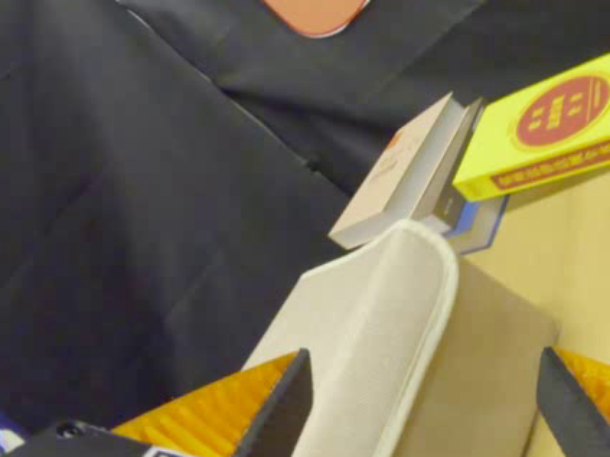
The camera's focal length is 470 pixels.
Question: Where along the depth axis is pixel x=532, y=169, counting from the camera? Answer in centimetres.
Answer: The camera sees pixel x=532, y=169 at a depth of 44.2 centimeters.

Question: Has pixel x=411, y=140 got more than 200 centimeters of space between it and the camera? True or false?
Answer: false

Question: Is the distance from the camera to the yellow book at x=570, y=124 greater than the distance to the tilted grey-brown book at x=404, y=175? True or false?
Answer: false

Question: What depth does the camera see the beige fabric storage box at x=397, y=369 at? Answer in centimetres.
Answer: Seen from the camera, the beige fabric storage box at x=397, y=369 lies at a depth of 23.6 centimeters.

